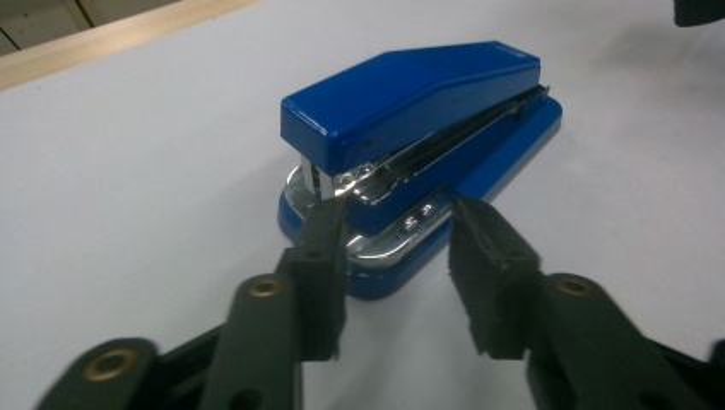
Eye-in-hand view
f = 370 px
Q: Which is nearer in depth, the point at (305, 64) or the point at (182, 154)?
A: The point at (182, 154).
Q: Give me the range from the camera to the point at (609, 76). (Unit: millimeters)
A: 204 millimetres.
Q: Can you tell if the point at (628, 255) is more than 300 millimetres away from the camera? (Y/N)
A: N.
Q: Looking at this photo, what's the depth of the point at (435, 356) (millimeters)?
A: 110 millimetres.
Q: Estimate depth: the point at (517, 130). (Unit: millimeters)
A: 158 millimetres.
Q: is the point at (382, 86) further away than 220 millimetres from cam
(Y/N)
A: N.
